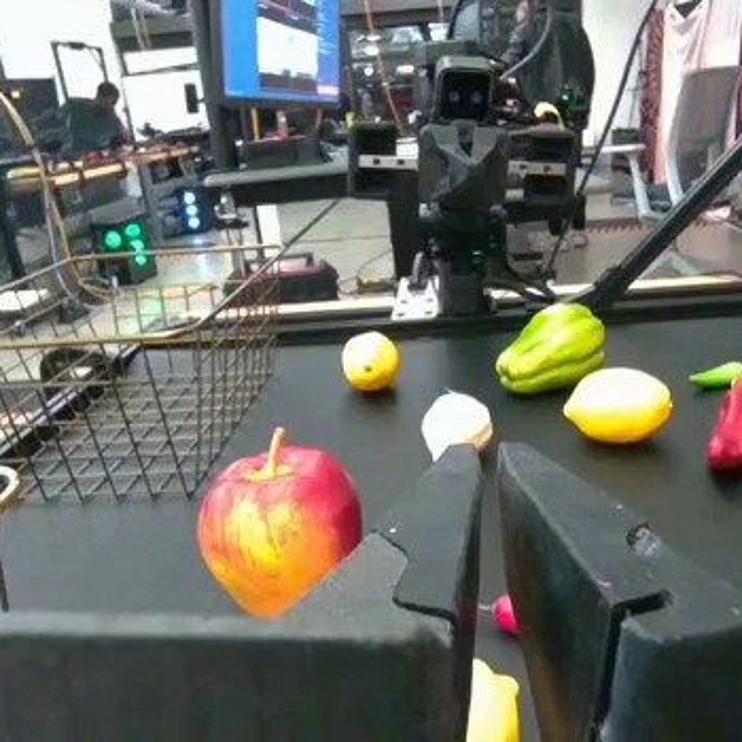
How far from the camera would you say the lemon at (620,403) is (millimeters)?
It's 466 mm away.
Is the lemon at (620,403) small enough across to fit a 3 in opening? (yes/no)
yes
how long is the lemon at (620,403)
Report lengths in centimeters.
7.1 cm or so.
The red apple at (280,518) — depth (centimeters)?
The camera is 31.1 cm from the red apple at (280,518).
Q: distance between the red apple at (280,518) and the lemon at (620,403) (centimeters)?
25.5 cm or so.
